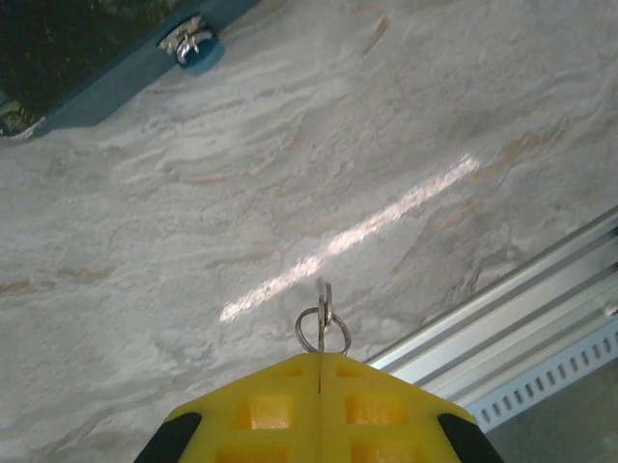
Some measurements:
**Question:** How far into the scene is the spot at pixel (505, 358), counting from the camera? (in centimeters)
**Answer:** 31.0

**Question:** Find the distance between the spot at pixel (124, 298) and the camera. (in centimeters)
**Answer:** 25.6

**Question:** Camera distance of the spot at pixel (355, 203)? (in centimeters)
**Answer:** 25.5

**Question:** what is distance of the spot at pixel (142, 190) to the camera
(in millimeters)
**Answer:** 236

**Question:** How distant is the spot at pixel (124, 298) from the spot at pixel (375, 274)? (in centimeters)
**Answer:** 17.5

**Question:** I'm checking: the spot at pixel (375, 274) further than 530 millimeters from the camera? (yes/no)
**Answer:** no

